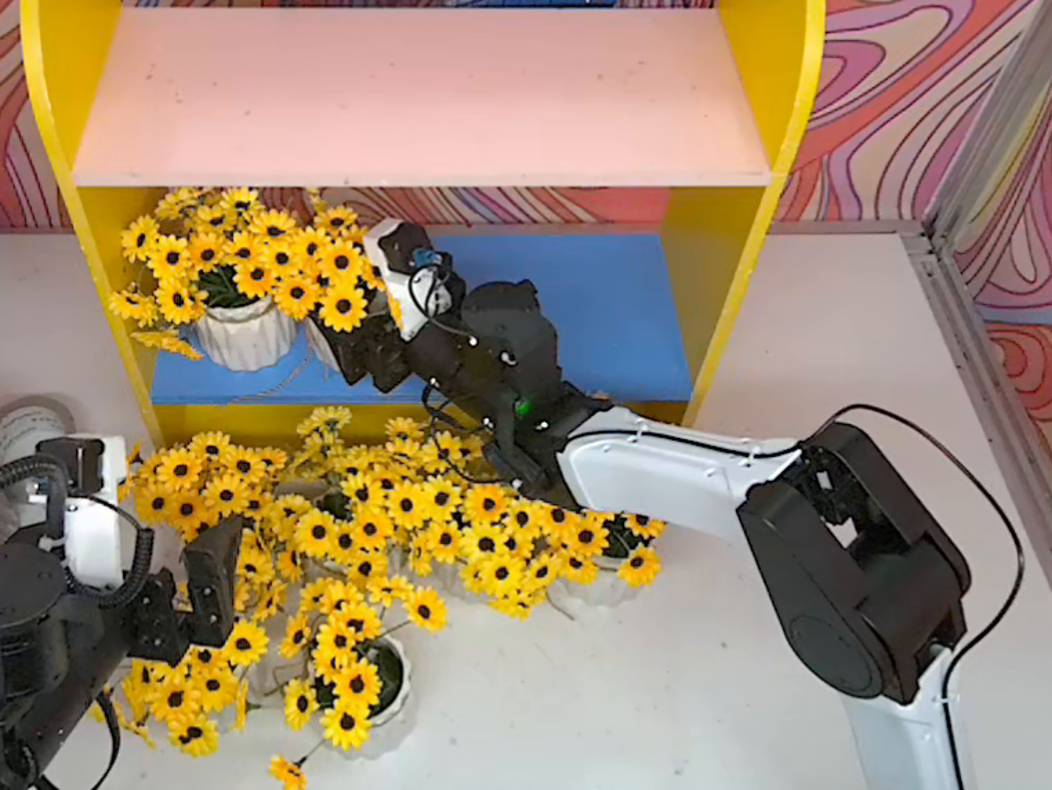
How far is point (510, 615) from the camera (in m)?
0.829
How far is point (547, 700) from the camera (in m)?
0.869
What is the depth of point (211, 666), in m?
0.766
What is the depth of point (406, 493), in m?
0.822
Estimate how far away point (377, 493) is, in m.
0.829
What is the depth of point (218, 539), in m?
0.624
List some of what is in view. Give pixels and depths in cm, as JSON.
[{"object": "white tape roll", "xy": [14, 427], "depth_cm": 102.0}]
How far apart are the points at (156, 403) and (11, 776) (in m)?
0.450
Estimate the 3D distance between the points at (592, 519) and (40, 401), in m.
0.577
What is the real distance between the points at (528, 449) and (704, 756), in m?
0.324
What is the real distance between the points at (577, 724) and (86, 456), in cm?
51.4
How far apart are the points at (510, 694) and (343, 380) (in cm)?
30.8
